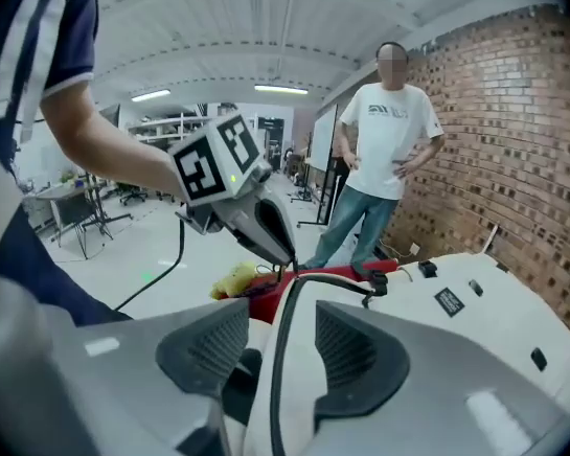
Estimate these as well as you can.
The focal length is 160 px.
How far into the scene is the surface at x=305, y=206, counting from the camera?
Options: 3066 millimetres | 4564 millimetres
3066 millimetres
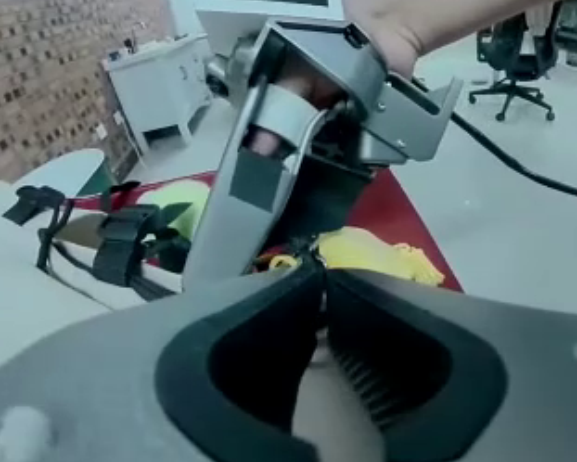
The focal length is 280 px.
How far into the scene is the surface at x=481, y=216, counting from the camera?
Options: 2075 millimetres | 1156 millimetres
1156 millimetres
